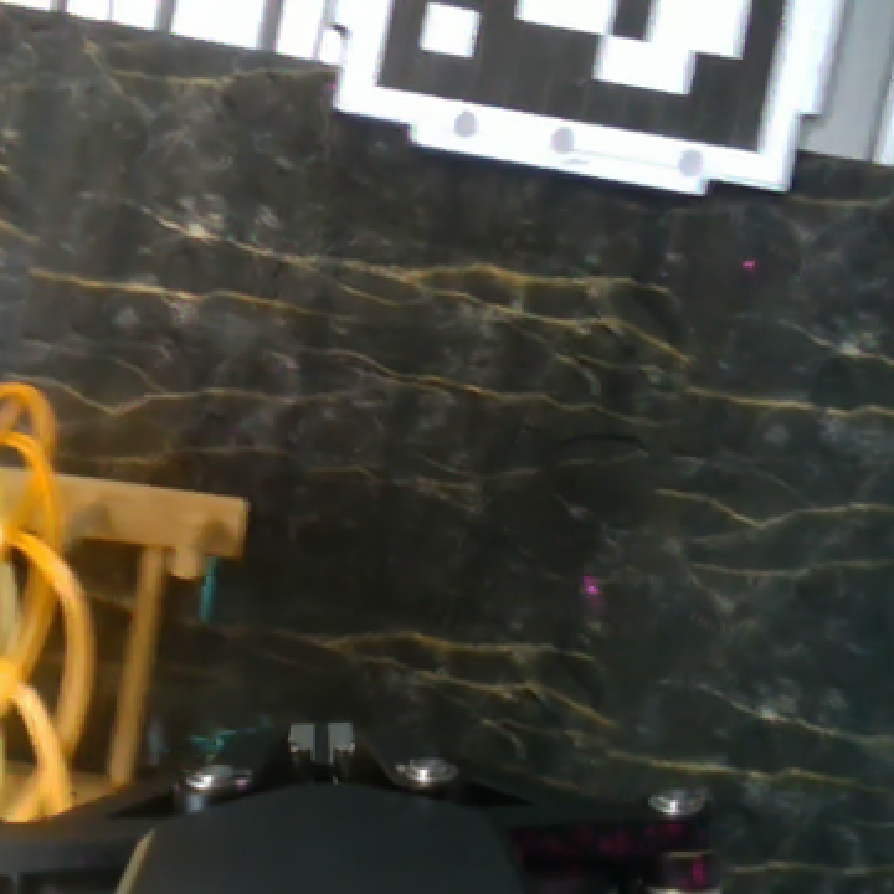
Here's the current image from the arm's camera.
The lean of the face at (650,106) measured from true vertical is 89 deg.
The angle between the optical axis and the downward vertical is 8 deg.
